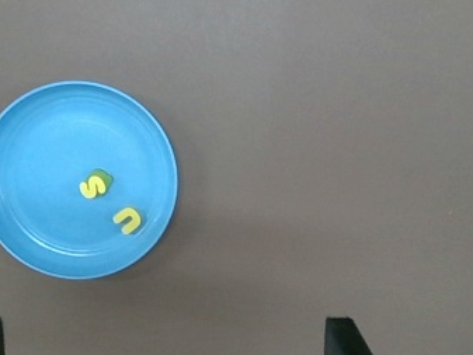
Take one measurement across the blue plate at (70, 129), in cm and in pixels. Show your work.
Real size ≈ 19.8 cm
Opposite edges: (77, 82), (77, 278)
Size in pixels = 278 - 82 = 196 px
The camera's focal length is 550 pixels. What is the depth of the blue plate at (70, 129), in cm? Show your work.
Depth = focal length * real size / size in pixels = 550 * 19.8 / 196 = 55.6 cm
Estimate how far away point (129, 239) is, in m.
0.557
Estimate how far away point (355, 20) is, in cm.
55.6
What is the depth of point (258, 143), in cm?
56.3
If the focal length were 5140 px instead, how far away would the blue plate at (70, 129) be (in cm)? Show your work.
Depth = focal length * real size / size in pixels = 5140 * 19.8 / 196 = 519.2 cm
